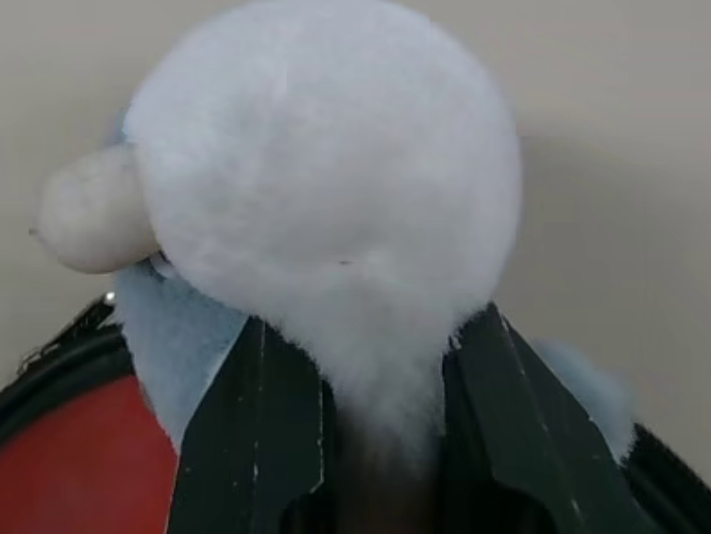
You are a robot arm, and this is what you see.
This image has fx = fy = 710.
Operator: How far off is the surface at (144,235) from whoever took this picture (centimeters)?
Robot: about 8 centimeters
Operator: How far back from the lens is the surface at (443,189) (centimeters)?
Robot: about 7 centimeters
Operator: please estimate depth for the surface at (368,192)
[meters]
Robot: about 0.07 meters
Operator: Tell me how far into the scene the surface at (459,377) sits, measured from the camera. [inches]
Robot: about 3 inches
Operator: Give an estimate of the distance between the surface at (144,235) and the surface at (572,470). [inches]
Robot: about 2 inches
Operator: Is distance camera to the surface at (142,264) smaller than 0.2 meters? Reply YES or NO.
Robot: YES
